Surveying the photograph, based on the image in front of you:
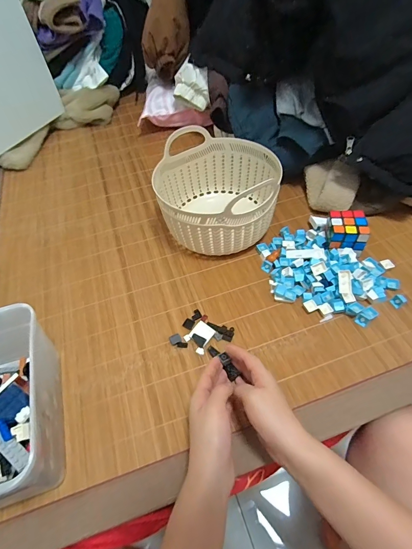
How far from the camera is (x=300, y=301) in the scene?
1.718ft

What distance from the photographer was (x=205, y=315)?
525 millimetres

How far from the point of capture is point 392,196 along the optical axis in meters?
0.589

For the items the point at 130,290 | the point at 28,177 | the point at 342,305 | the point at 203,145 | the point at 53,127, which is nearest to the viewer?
the point at 342,305

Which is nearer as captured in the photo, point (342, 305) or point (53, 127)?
point (342, 305)

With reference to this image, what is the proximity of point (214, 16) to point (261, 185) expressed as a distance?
1.483 feet

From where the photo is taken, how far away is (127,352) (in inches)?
19.44

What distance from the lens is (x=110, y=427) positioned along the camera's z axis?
16.91 inches

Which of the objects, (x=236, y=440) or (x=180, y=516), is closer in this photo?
(x=180, y=516)

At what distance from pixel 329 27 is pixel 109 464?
0.705 meters

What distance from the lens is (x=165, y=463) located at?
1.308 feet

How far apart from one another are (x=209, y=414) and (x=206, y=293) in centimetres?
24.2

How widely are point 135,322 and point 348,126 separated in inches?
20.47

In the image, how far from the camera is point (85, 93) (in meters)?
0.927

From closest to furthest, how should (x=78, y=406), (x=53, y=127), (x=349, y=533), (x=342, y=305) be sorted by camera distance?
(x=349, y=533)
(x=78, y=406)
(x=342, y=305)
(x=53, y=127)

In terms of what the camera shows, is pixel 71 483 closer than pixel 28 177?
Yes

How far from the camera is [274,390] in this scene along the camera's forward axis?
36.4cm

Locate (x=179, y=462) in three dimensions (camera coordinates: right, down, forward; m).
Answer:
(-0.034, 0.237, 0.398)

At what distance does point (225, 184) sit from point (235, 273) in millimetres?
239

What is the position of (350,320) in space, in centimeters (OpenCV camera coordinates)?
(23.0, 7.3, 50.0)

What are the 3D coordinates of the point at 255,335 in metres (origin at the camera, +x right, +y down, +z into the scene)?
(0.078, 0.095, 0.497)

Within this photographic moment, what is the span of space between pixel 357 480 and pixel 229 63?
30.70 inches

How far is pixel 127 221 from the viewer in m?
0.682
